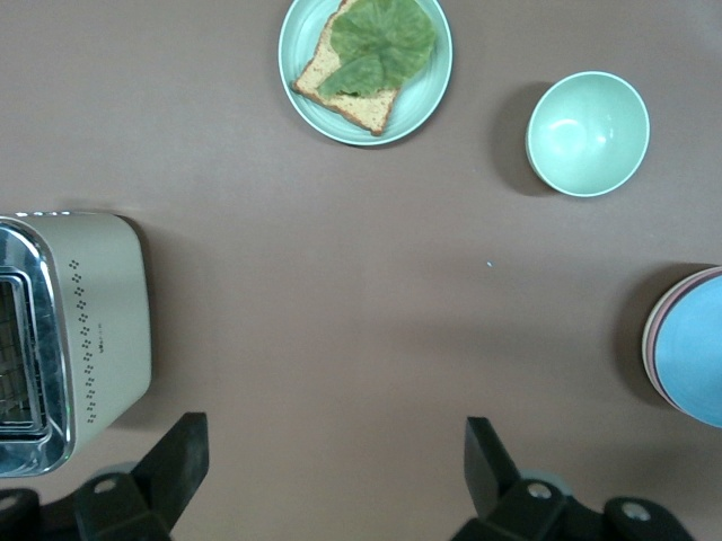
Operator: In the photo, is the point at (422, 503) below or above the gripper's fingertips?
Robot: below
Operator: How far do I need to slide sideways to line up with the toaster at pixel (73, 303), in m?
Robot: 0.265 m left
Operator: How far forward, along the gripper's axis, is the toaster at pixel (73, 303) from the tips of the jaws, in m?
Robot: 0.248 m
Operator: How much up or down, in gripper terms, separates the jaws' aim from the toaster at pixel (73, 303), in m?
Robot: 0.014 m up
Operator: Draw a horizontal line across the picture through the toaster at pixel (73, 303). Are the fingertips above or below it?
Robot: below
